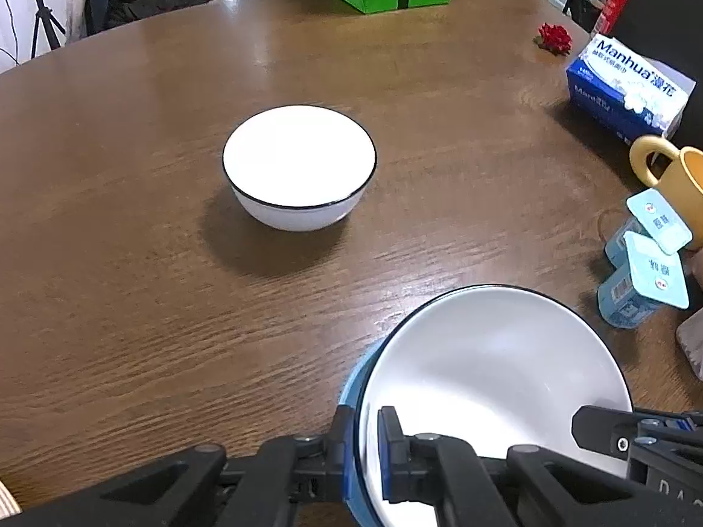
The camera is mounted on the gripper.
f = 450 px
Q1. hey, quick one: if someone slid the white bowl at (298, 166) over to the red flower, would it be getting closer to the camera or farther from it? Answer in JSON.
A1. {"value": "farther"}

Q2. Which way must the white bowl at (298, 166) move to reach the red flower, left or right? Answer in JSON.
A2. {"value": "right"}

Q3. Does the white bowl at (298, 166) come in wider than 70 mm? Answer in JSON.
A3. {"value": true}

